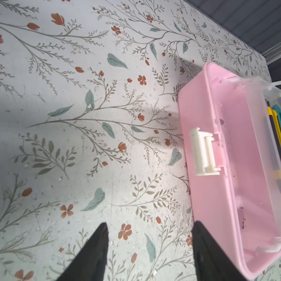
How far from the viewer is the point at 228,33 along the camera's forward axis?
0.471 m

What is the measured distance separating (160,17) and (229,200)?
33.1cm

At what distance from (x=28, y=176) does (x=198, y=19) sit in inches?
18.45

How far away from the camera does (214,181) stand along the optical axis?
0.655ft

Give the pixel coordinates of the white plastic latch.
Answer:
(204, 151)

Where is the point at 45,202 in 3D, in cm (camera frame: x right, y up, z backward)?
(-9.0, -5.5, -15.5)

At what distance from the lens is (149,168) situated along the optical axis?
0.219 meters

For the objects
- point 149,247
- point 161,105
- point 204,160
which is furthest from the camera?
point 161,105

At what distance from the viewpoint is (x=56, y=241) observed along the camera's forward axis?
15.2 cm

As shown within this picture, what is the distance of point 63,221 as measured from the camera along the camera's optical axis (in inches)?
6.22

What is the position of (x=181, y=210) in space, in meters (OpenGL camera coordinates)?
(0.060, -0.096, -0.229)

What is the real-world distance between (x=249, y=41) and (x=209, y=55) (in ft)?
1.166

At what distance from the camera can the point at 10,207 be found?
5.62 inches

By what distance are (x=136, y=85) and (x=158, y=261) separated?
22.5cm

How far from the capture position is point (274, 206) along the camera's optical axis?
216mm

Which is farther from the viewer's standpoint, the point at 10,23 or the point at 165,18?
the point at 165,18

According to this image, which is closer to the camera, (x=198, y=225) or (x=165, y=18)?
(x=198, y=225)

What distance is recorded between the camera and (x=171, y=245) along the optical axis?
20.7 centimetres
